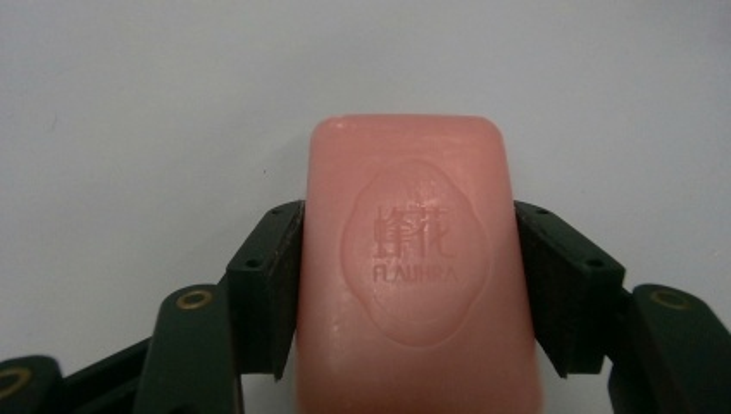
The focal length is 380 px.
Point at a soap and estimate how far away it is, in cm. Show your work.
Position in the image: (418, 259)
Edge pixels: (302, 264), (521, 264)
Size in pixels = 521 - 302 = 219 px
Real size ≈ 4.5 cm
Depth = focal length × real size / size in pixels = 380 × 4.5 / 219 = 7.8 cm
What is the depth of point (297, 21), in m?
0.15
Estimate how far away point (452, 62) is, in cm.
14.1
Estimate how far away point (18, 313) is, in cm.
10.8
